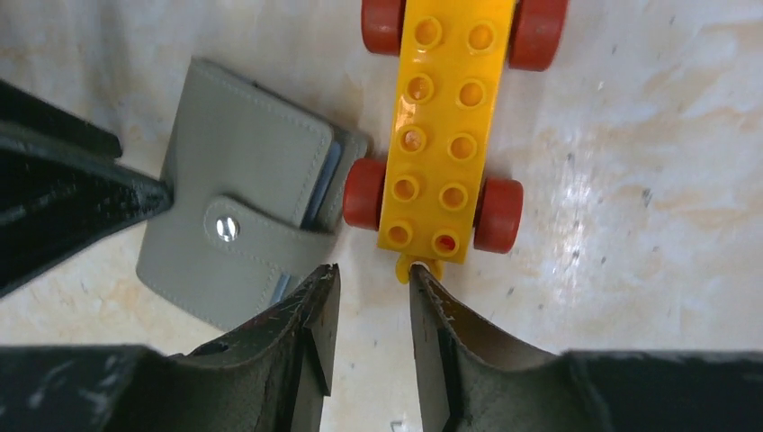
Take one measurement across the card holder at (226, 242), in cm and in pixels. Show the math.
Actual size ≈ 7.9 cm
Edges: (162, 176), (334, 237)
Size in the image = √((334 - 162)² + (237 - 176)²) = 182 px
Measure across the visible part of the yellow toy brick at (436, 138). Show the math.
Actual size ≈ 3.1 cm
Edges: (391, 133), (487, 145)
Size in the image = √((487 - 391)² + (145 - 133)²) = 97 px
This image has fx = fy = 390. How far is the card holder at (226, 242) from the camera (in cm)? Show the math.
Distance = focal length × actual size / size in the image = 390 × 7.9 / 182 = 16.9 cm
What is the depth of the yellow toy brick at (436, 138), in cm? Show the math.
Distance = focal length × actual size / size in the image = 390 × 3.1 / 97 = 12.5 cm
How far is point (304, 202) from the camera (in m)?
0.15
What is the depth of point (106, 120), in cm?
18.6
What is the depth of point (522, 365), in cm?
6.1
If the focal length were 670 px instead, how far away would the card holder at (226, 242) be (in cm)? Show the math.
Distance = focal length × actual size / size in the image = 670 × 7.9 / 182 = 29.1 cm
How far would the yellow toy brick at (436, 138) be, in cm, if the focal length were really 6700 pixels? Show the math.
Distance = focal length × actual size / size in the image = 6700 × 3.1 / 97 = 214.1 cm
